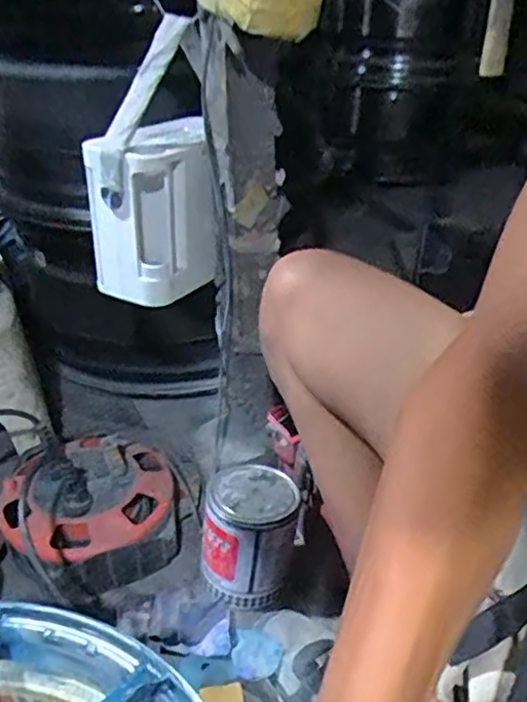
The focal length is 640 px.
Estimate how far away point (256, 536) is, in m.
0.696
